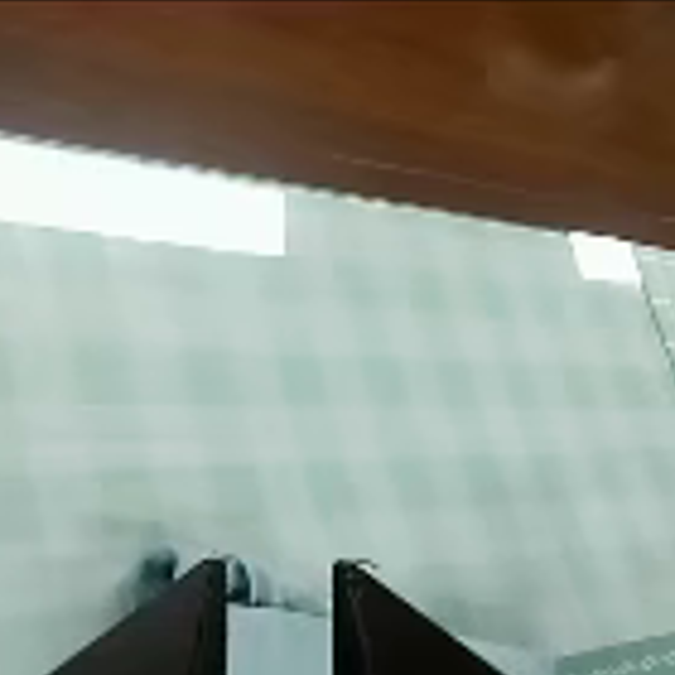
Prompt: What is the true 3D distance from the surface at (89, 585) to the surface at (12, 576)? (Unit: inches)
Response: About 1.7 in, straight-line.

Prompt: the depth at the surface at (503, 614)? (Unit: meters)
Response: 0.786 m from the camera.

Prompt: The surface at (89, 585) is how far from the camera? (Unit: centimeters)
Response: The surface at (89, 585) sits about 59.7 cm away.

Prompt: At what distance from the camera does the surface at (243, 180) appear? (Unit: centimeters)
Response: Somewhere near 81.6 cm.

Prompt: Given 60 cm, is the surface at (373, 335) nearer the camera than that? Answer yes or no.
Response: No.

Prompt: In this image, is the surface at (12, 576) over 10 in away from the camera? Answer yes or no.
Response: Yes.

